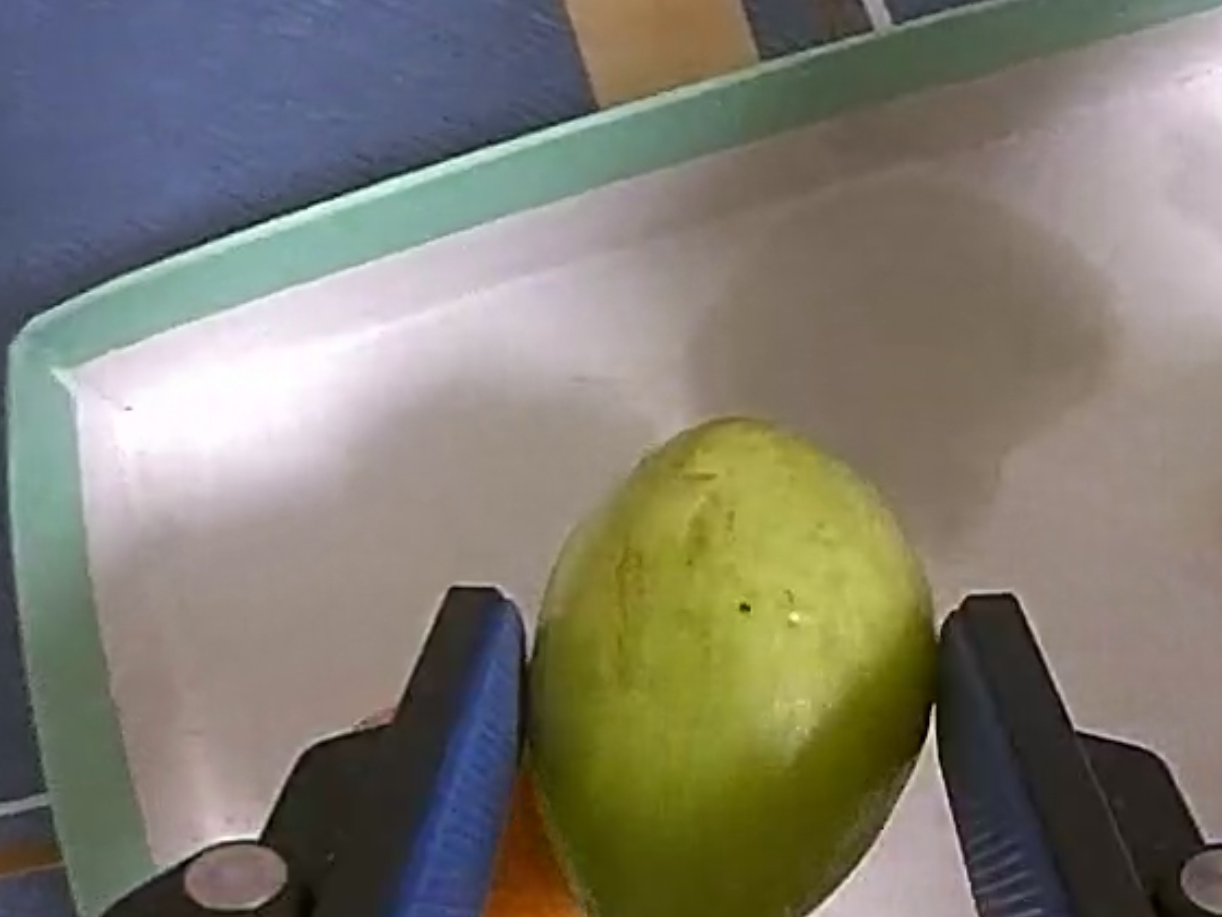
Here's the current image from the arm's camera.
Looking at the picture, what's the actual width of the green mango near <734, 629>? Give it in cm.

4.1cm.

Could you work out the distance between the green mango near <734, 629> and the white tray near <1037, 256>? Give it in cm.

9.8cm.

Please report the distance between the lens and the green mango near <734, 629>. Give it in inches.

4.1in.

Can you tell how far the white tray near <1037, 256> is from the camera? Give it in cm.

18.7cm.

